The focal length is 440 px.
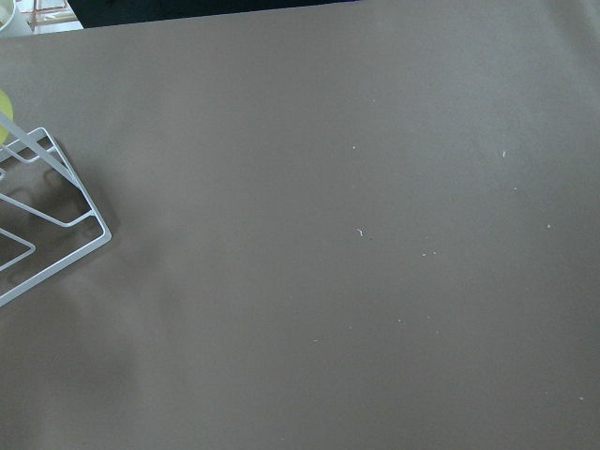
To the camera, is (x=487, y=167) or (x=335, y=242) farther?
(x=487, y=167)

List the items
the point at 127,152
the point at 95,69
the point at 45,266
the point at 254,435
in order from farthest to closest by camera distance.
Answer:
1. the point at 95,69
2. the point at 127,152
3. the point at 45,266
4. the point at 254,435

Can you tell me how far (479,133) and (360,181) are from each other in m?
0.132

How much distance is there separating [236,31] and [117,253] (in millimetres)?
262

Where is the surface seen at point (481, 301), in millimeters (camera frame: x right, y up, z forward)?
(159, -65, 383)

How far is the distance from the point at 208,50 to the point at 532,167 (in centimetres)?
34.8

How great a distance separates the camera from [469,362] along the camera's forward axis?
1.206 ft

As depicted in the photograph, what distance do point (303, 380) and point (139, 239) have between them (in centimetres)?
19.0

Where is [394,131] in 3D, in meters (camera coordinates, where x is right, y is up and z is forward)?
(0.093, 0.095, 0.433)

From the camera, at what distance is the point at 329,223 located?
402 millimetres

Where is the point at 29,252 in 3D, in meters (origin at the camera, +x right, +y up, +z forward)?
(-0.239, -0.022, 0.383)

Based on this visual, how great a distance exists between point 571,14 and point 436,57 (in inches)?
6.65

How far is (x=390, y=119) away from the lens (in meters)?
0.436

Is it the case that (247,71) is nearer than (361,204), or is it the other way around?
(361,204)

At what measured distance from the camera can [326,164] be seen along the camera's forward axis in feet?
1.378

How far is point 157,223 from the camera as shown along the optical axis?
0.398 metres

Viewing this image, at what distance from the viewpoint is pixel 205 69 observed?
0.449m

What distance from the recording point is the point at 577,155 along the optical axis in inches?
16.87

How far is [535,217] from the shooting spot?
0.408 meters

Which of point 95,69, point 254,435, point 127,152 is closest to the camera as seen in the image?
point 254,435

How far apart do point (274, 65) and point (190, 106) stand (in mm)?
97

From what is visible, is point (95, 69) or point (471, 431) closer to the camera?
point (471, 431)

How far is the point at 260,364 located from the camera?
1.192 ft
